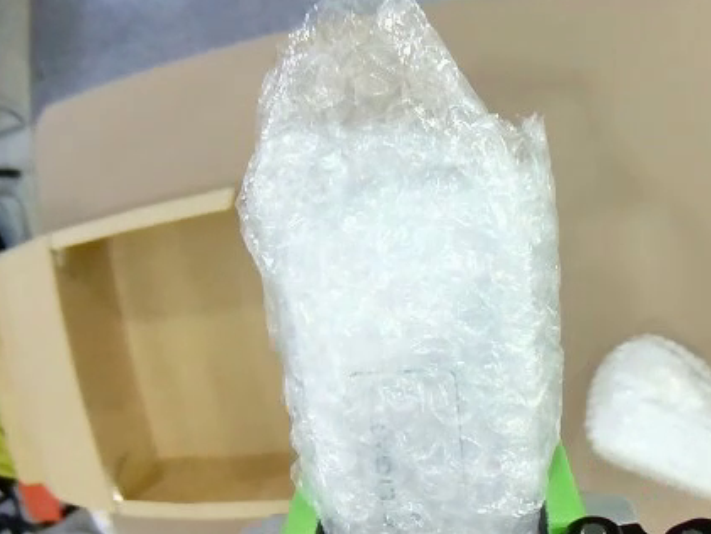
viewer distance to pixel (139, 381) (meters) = 0.55
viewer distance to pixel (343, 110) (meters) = 0.11
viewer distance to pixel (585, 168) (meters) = 0.44
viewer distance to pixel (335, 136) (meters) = 0.11
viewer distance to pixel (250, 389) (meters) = 0.53
